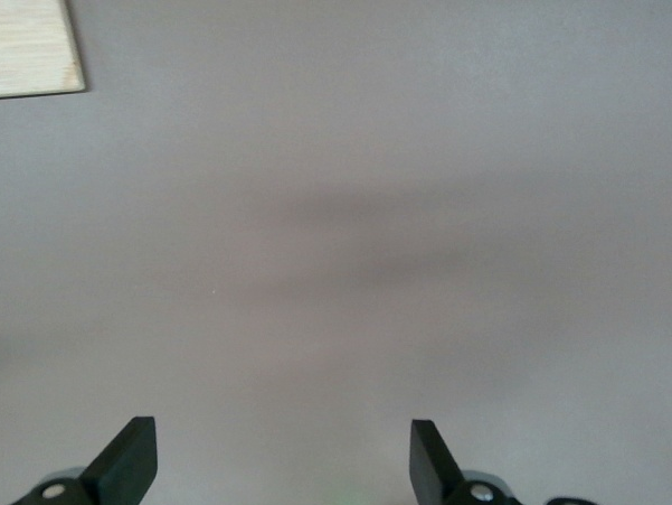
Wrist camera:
The move that takes the tool tip to the wooden cutting board at <15, 44>, in its own frame, is 26 cm to the left, 24 cm up and 26 cm forward.
